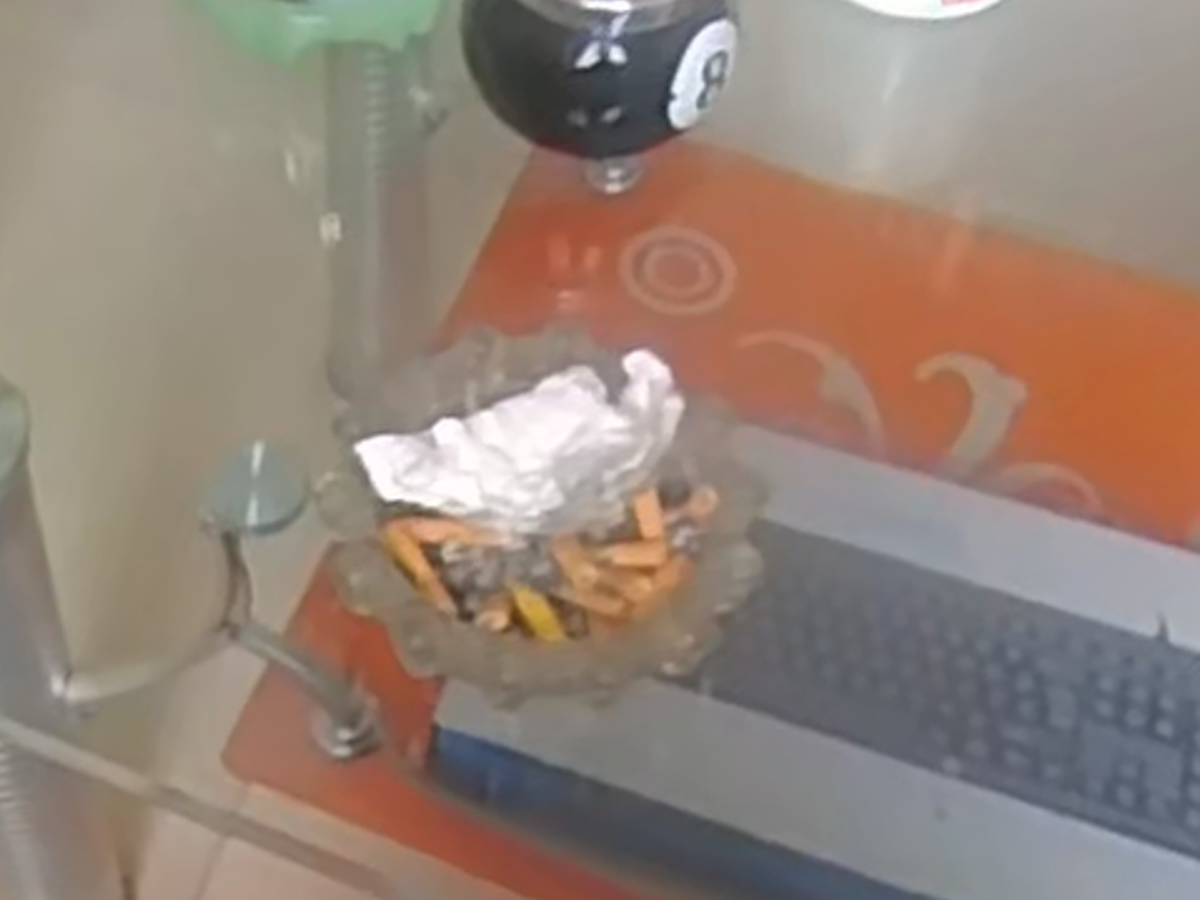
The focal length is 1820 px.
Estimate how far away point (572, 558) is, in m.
0.545
